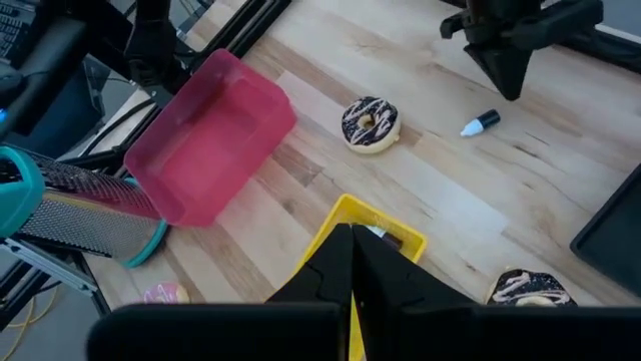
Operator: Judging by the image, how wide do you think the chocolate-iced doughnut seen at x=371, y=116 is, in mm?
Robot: about 80 mm
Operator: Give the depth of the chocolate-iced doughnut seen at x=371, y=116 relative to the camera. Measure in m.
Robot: about 0.448 m
